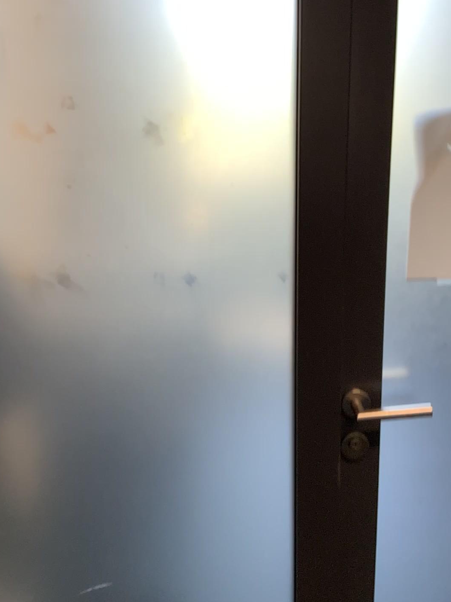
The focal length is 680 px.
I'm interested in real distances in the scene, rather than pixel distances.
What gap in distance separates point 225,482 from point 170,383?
0.23 metres

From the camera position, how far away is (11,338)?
3.98 ft

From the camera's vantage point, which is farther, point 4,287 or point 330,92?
point 4,287

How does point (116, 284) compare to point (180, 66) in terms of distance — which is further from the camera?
point (116, 284)

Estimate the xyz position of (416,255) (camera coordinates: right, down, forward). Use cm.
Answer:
(33, -8, 120)

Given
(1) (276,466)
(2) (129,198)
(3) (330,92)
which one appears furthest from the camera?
(1) (276,466)

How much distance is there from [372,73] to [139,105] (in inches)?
14.9

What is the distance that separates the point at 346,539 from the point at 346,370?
0.35 metres

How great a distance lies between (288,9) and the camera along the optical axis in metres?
1.06

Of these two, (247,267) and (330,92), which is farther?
(247,267)

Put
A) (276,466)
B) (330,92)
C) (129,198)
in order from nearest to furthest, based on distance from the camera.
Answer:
(330,92) → (129,198) → (276,466)

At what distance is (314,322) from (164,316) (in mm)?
261

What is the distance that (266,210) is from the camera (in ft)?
3.77

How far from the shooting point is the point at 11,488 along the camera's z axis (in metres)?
1.30

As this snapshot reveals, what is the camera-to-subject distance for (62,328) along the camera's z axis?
47.6 inches

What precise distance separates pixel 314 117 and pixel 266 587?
901 millimetres

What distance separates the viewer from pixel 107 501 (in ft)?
4.31

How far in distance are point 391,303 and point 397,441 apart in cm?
30

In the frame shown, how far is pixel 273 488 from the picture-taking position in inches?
52.1

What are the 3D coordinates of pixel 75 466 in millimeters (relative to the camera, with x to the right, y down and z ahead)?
(-280, 307, 1289)

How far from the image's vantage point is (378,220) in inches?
45.9

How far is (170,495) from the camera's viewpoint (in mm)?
1323

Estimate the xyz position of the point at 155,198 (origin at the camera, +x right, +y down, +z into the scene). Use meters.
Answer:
(-0.12, -0.17, 1.14)
